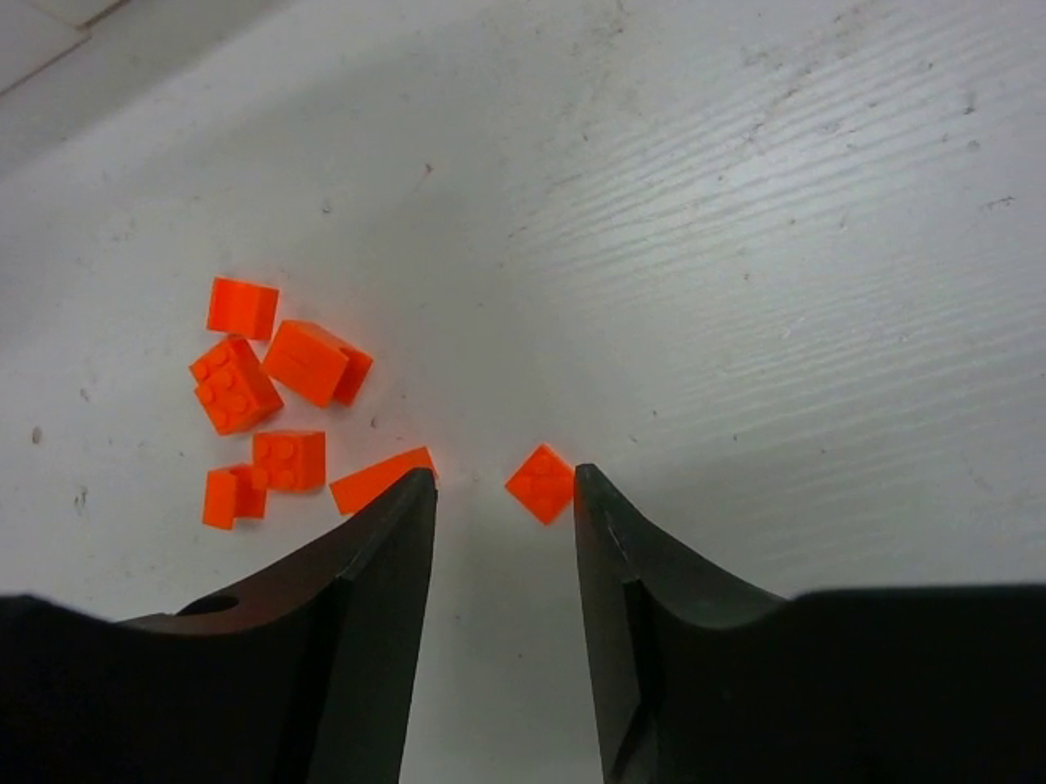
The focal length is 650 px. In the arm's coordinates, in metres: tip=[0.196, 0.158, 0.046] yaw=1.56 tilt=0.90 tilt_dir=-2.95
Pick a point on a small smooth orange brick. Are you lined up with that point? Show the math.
Small smooth orange brick: pixel (543, 482)
Spot straight below the gripper: (532, 466)
Error right in the picture ≈ 0.002 m
Error up in the picture ≈ -0.004 m
Picture right, in the arm's axes = (cos(yaw), sin(yaw)) = (cos(1.56), sin(1.56)) = (0.011, 1.000)
Picture up, in the arm's axes = (-sin(yaw), cos(yaw)) = (-1.000, 0.011)
Move = error right × picture right + error up × picture up = 0.002 × (0.011, 1.000) + (-0.004) × (-1.000, 0.011) = (0.004, 0.002) m
New position = tip + move = (0.196, 0.158) + (0.004, 0.002) = (0.200, 0.160) m
Distance to move = √(0.004² + 0.002²) = 0.004 m
Lined up (within 0.02 m)? 0.004 < 0.02, so yes
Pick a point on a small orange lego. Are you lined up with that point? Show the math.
Small orange lego: pixel (311, 360)
Spot straight below the gripper: (532, 466)
Error right in the picture ≈ -0.057 m
Error up in the picture ≈ 0.030 m
Picture right, in the arm's axes = (cos(yaw), sin(yaw)) = (cos(1.56), sin(1.56)) = (0.011, 1.000)
Picture up, in the arm's axes = (-sin(yaw), cos(yaw)) = (-1.000, 0.011)
Move = error right × picture right + error up × picture up = -0.057 × (0.011, 1.000) + 0.030 × (-1.000, 0.011) = (-0.031, -0.057) m
New position = tip + move = (0.196, 0.158) + (-0.031, -0.057) = (0.165, 0.101) m
Distance to move = √((-0.031)² + (-0.057)²) = 0.065 m
Lined up (within 0.02 m)? 0.065 ≥ 0.02, so no
